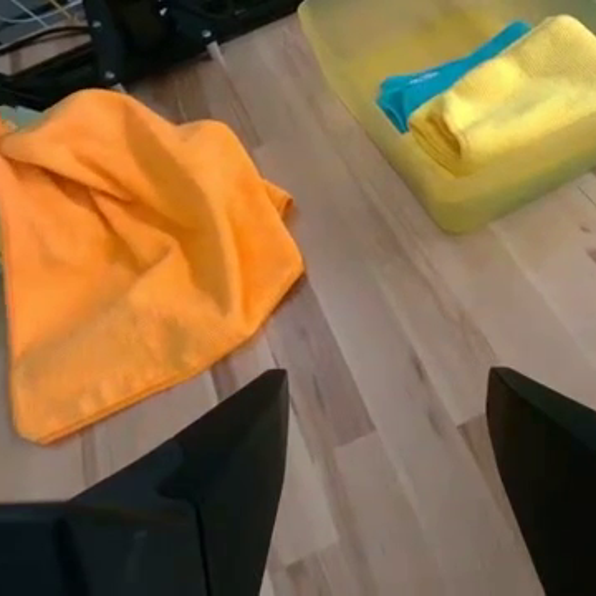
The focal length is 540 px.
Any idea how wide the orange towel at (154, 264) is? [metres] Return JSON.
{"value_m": 0.21}
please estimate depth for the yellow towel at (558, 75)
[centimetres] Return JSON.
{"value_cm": 38}
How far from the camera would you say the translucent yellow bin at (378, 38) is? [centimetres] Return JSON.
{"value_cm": 52}
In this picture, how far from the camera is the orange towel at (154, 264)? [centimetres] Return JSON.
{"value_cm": 41}
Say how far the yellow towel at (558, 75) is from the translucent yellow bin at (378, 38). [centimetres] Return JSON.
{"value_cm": 21}
